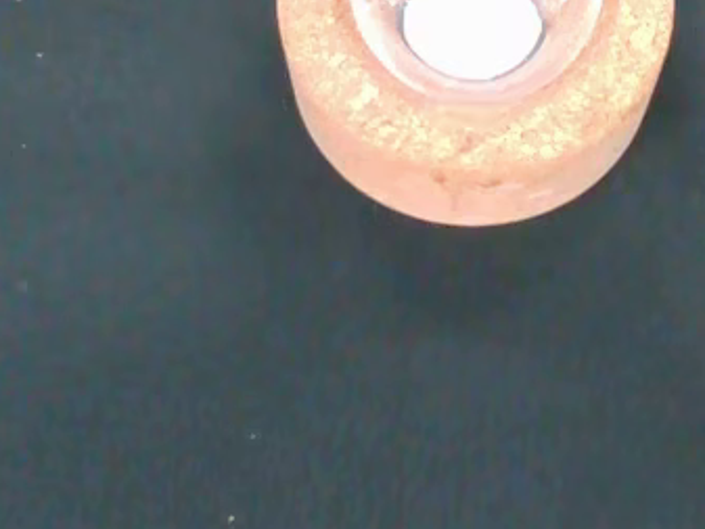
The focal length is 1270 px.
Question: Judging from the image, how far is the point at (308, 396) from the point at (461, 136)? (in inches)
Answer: about 2.3in

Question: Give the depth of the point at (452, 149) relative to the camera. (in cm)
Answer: about 23.9cm

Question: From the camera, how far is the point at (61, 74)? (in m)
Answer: about 0.279m

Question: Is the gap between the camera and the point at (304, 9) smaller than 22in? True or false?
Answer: true

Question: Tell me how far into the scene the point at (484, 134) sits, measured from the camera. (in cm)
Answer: about 24.0cm

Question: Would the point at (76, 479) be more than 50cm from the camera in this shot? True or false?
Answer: false

